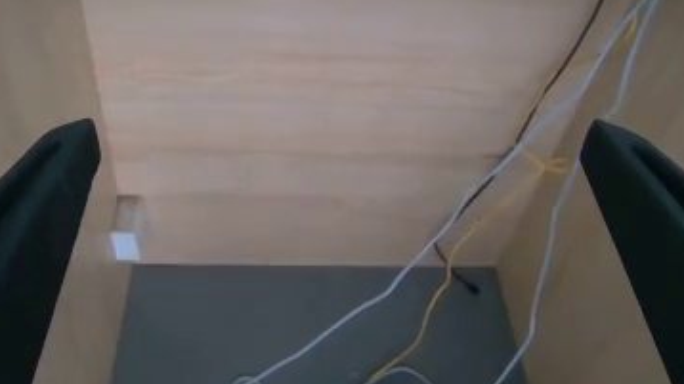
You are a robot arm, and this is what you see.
Estimate how far from the lens the spot at 172,325 is.
A) 1.21 m
B) 2.27 m
A)
For the spot at 549,113 and the spot at 348,262, whose distance to the camera is larger?
A) the spot at 549,113
B) the spot at 348,262
B)
What's the camera's distance to the spot at 474,247?
A) 2.60 m
B) 1.85 m
C) 1.31 m
C)
Measure the straight-line distance from the spot at 172,325 to the spot at 474,247.
A) 0.61 m
B) 0.20 m
C) 0.35 m
A)
At what distance from the camera does the spot at 388,58 appear?
A) 1.45 m
B) 0.61 m
C) 0.94 m
D) 2.23 m
C)
Give me the depth of the spot at 472,213.
A) 1.23 m
B) 0.74 m
A)
